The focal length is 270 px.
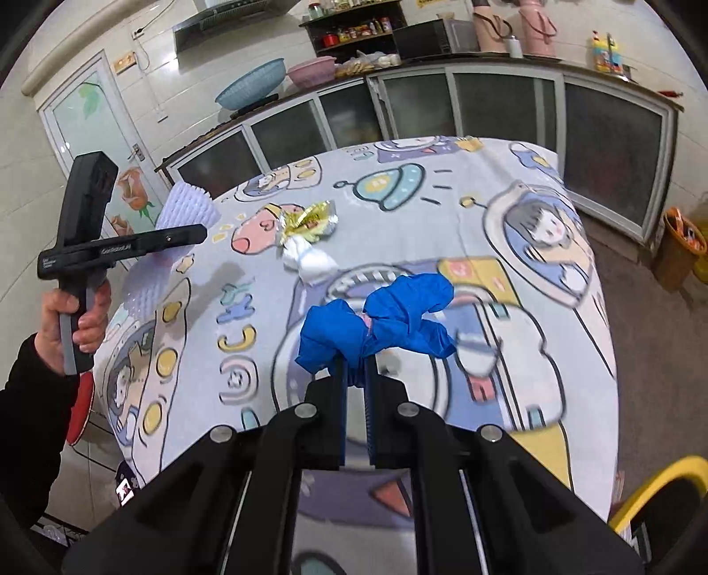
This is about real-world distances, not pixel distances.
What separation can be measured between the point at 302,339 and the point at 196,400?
210 millimetres

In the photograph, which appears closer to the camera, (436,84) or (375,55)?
(436,84)

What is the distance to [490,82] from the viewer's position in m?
0.838

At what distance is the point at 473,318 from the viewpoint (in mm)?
227

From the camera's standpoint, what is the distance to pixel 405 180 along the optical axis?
439 mm

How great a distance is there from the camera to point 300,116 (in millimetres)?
1397

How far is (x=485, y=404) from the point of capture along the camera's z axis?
6.80 inches

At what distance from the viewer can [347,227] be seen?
0.384 meters

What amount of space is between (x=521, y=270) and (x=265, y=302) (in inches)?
11.62

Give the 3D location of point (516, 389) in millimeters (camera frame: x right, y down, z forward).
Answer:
(125, 78, 171)

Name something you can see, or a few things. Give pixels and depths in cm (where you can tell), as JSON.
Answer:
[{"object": "black sleeve", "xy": [31, 424]}, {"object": "crinkled gold foil wrapper", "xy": [309, 220], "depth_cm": 35.9}, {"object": "crumpled bright blue rubber glove", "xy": [380, 319], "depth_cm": 12.1}]

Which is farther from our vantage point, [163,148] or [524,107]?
[163,148]

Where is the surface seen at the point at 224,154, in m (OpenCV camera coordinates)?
(-0.740, -0.762, 1.298)

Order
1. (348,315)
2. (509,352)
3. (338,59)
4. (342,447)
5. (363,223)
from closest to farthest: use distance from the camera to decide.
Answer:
(342,447), (348,315), (509,352), (363,223), (338,59)

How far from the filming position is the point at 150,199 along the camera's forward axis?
5.219ft

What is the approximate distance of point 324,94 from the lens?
138.2 centimetres

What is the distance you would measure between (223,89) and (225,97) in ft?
1.327

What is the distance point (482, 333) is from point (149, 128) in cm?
225.0
